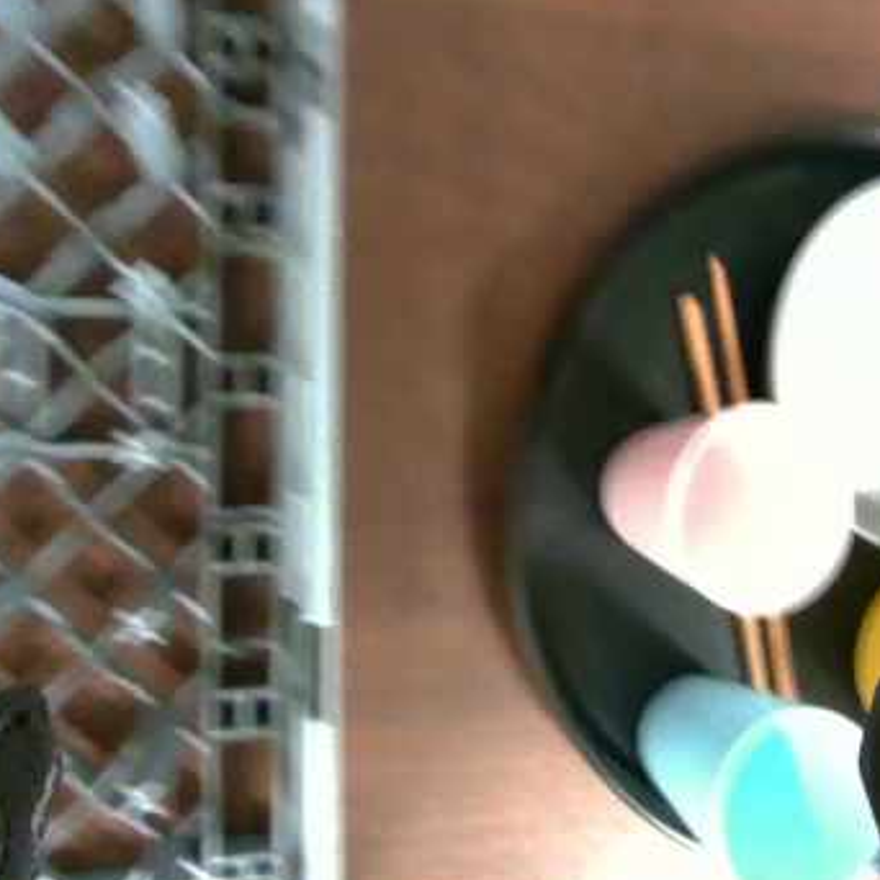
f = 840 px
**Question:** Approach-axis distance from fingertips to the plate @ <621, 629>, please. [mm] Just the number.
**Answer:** 239

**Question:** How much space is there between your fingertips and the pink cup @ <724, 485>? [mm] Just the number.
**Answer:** 237

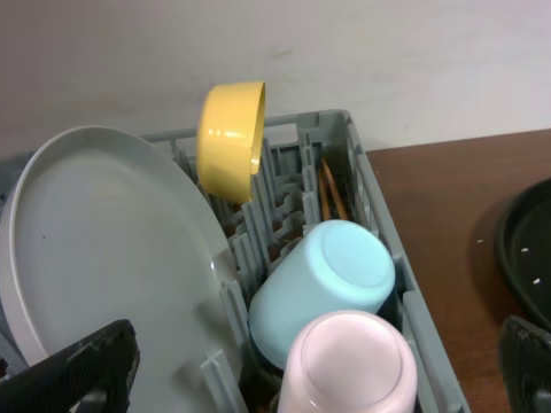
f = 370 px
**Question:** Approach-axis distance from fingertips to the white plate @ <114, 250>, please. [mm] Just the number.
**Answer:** 115

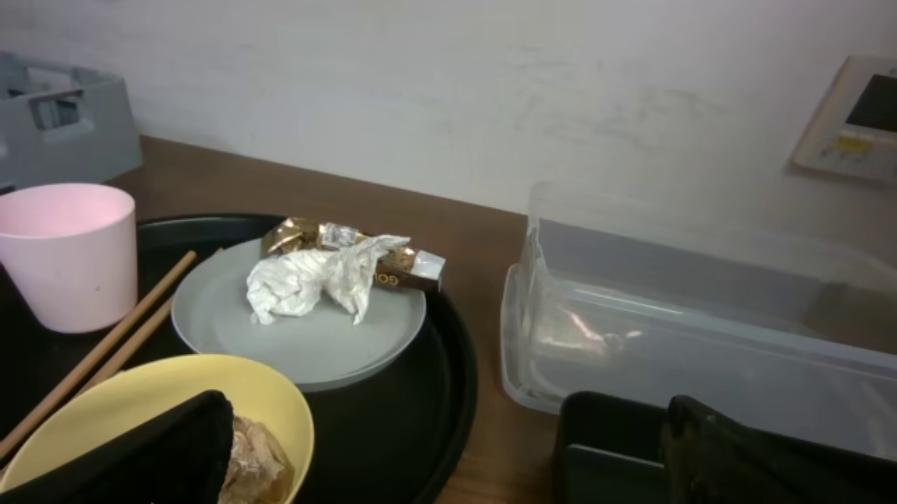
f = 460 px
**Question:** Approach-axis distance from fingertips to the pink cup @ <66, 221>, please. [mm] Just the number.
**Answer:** 217

